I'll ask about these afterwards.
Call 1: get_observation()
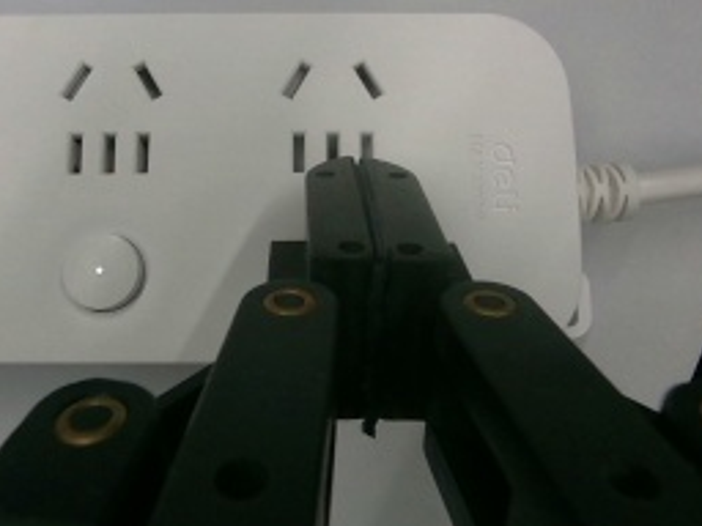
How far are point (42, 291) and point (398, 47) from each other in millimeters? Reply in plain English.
81 millimetres
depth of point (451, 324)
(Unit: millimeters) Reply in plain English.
It's about 75 millimetres away.
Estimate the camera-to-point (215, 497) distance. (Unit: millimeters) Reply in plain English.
It's 50 millimetres away.
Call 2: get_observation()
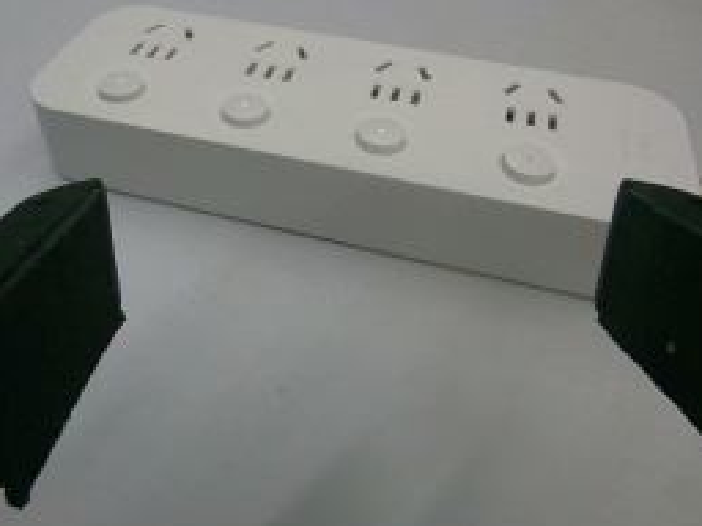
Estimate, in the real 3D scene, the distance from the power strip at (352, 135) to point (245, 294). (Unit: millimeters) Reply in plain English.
About 56 millimetres apart.
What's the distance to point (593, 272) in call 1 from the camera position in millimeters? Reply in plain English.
144 millimetres from the camera.
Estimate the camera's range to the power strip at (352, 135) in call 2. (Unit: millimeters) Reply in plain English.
Somewhere near 174 millimetres.
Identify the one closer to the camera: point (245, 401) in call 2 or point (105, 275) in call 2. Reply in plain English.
Should be point (105, 275) in call 2.
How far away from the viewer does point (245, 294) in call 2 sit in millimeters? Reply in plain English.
The camera is 173 millimetres from point (245, 294) in call 2.
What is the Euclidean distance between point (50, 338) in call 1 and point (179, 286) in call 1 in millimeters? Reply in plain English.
Best guess: 25 millimetres.
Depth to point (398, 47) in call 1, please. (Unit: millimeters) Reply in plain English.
It's about 115 millimetres away.
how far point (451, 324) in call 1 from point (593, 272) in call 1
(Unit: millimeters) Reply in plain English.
That's roughly 83 millimetres.
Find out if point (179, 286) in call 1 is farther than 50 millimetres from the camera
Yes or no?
yes
